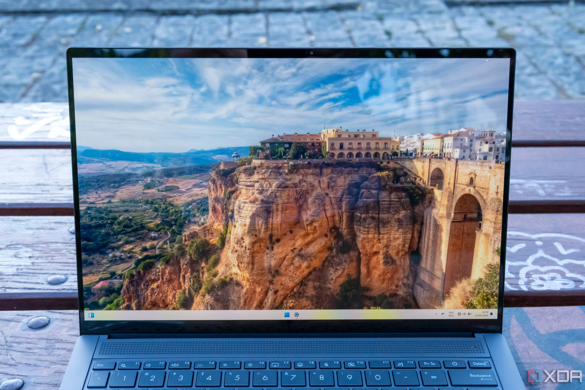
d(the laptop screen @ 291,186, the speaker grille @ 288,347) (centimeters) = 11.4
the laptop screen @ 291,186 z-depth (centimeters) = 25.0
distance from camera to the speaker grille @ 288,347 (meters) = 0.235
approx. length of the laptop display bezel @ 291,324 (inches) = 11.8
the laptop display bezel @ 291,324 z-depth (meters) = 0.242
